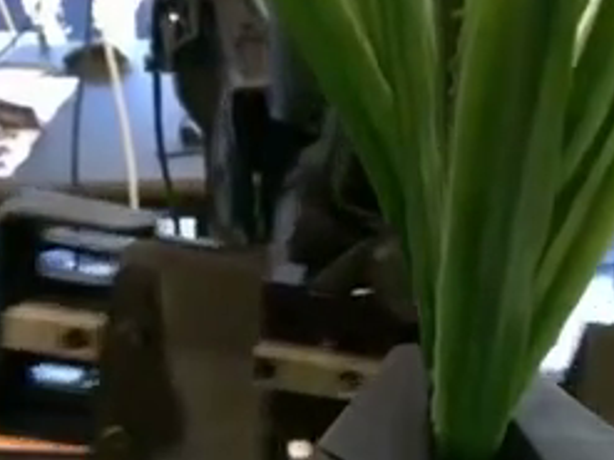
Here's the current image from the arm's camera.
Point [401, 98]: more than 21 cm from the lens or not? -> no
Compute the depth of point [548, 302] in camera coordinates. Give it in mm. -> 84 mm
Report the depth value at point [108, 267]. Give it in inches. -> 6.7 in
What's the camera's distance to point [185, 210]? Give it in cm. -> 93.2 cm
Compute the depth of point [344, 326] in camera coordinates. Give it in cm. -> 17.2 cm
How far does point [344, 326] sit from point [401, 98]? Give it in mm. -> 92 mm
